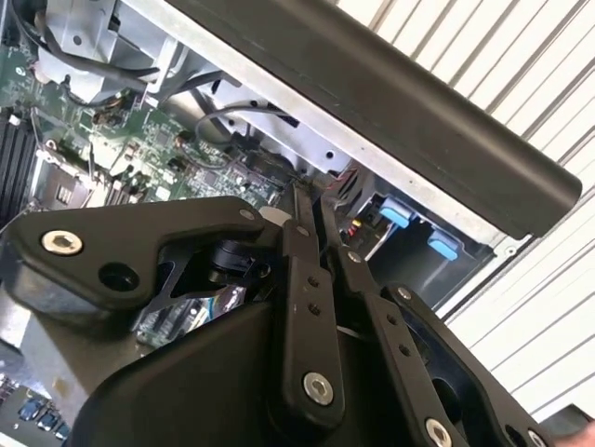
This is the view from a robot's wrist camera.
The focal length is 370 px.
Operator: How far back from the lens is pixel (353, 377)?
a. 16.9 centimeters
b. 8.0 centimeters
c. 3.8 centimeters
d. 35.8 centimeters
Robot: b
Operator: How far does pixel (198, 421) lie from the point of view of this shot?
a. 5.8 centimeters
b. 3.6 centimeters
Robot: a
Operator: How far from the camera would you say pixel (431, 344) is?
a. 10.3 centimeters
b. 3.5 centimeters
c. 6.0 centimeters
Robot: a
